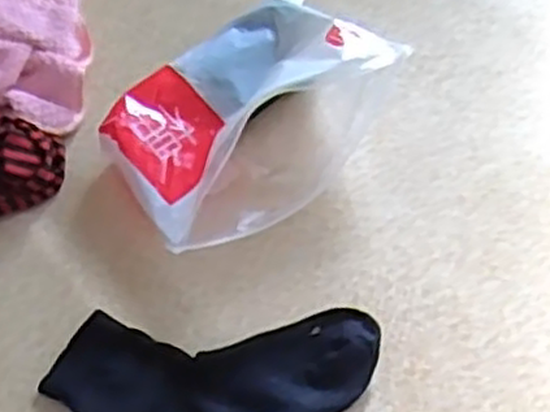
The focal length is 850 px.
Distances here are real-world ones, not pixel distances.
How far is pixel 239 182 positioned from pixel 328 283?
11.5 cm

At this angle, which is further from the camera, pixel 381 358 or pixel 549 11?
pixel 549 11

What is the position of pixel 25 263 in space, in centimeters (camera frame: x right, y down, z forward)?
(-20.0, 4.6, 67.3)

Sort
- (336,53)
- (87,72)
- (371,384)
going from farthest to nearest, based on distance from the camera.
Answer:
(87,72)
(336,53)
(371,384)

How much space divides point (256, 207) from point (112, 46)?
0.224 meters

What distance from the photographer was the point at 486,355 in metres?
0.638

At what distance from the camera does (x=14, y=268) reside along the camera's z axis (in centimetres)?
67.1

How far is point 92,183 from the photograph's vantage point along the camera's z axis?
709 millimetres

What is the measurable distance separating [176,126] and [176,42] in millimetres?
133

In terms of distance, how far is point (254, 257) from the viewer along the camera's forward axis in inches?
26.42

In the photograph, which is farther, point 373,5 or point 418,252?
point 373,5

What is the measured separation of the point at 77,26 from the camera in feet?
2.492

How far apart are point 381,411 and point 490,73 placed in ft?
1.098

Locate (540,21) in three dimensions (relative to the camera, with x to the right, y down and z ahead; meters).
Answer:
(0.242, -0.168, 0.800)

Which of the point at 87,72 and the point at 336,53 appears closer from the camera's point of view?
the point at 336,53

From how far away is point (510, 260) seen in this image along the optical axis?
67.9 centimetres

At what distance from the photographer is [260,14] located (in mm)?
741

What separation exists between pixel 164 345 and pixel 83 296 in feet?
0.263

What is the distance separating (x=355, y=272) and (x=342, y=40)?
0.187 meters

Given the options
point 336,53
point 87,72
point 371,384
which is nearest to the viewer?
point 371,384

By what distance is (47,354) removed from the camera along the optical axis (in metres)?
0.636

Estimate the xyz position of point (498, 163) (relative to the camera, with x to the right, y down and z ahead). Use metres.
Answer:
(0.189, -0.036, 0.730)

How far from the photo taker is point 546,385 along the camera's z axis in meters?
0.620
